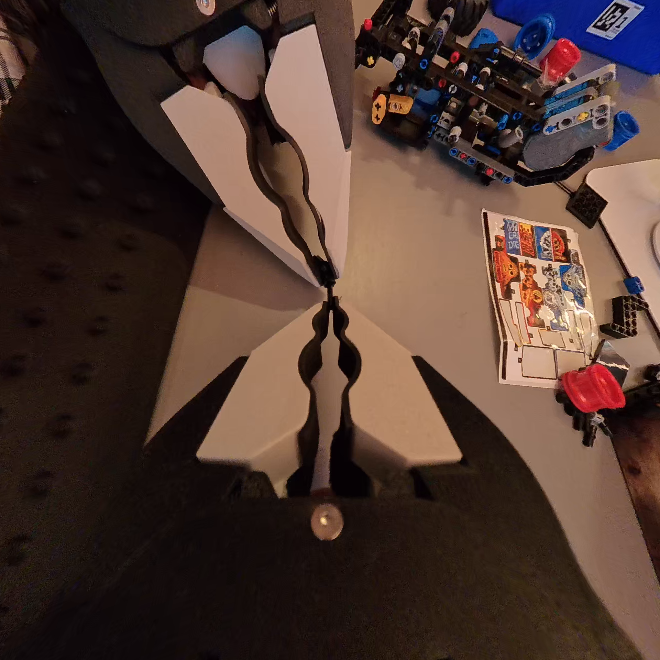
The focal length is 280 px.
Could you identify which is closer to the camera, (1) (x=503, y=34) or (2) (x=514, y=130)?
(2) (x=514, y=130)

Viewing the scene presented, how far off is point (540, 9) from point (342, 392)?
45.6 cm

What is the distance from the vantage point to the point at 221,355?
0.155 metres

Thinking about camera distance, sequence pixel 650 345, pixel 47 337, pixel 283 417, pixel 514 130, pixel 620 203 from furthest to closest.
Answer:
pixel 620 203 > pixel 650 345 > pixel 514 130 > pixel 47 337 > pixel 283 417

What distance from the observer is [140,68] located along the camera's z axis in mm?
98

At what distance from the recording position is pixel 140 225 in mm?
141

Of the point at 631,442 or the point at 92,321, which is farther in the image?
the point at 631,442

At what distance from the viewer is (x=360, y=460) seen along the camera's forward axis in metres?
0.074

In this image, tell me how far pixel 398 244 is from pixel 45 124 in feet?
0.679

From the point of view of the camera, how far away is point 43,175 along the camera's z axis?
0.436 feet

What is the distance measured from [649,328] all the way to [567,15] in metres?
0.345

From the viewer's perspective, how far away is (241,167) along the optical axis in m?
0.119

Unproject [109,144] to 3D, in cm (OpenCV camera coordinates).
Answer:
(-11.5, -9.7, 14.5)

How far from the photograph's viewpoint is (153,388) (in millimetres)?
137

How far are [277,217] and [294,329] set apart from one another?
6.0cm

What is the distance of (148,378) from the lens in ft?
0.441

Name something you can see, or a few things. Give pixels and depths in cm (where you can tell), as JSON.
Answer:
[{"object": "red wheel hub", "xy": [593, 393], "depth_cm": 19.1}, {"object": "connector", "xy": [324, 268], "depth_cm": 15.9}, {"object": "sticker sheet", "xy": [542, 296], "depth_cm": 23.0}, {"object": "blue bin", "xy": [571, 21], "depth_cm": 30.7}, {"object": "partly built model", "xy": [500, 107], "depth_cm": 18.7}, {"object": "axle", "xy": [330, 294]}]

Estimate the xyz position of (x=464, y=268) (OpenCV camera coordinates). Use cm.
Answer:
(10.5, -4.7, 21.5)
